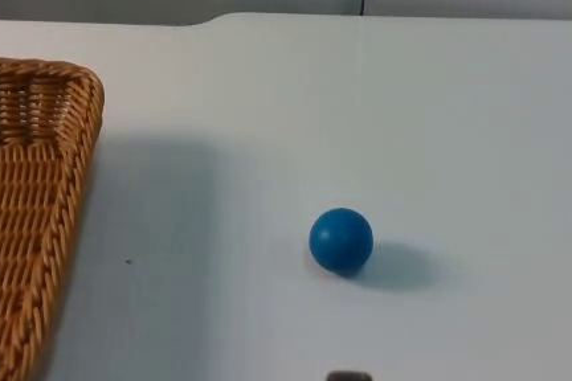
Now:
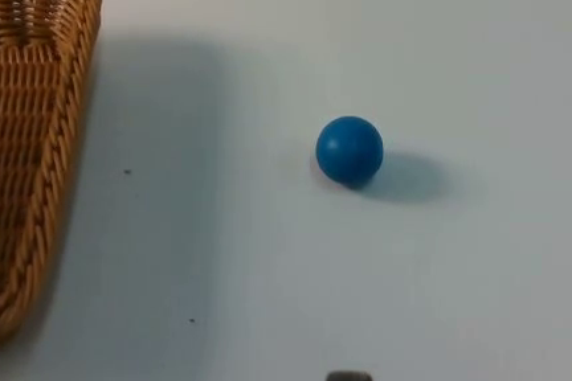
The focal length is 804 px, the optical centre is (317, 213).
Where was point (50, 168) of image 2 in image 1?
[50, 254]
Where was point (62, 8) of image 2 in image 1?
[66, 110]
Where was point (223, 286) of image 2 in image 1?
[211, 369]
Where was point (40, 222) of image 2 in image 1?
[38, 304]
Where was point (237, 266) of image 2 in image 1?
[226, 350]
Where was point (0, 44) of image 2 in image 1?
[6, 143]
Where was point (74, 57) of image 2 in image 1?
[77, 153]
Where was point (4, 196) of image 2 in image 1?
[3, 284]
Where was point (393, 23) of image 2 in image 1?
[376, 124]
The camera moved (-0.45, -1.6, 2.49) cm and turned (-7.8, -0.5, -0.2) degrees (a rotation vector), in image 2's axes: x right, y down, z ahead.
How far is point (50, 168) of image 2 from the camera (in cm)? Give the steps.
Match in image 1: (50, 254)
Lens distortion: small
Corrected for the turn = (50, 254) rotated by (7.8, 0.5, 0.2) degrees = (57, 143)
Shift in y = 143 - 168 = -25 px
Pixels from centre = 143 - 213 = -70 px
Depth = (focal length * move down - pixels from centre * move ahead) / shift = (804 * (-1.6) - (-70) * 2.49) / (-25) = (-1286.4 - (-174.3)) / (-25) = -1112.1 / (-25) = 44.5 cm
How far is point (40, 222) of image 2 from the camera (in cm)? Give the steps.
Match in image 1: (38, 304)
Lens distortion: small
Corrected for the turn = (38, 304) rotated by (7.8, 0.5, 0.2) degrees = (47, 193)
Shift in y = 193 - 222 = -29 px
Pixels from centre = 193 - 213 = -20 px
Depth = (focal length * move down - pixels from centre * move ahead) / shift = (804 * (-1.6) - (-20) * 2.49) / (-29) = (-1286.4 - (-49.8)) / (-29) = -1236.6 / (-29) = 42.6 cm
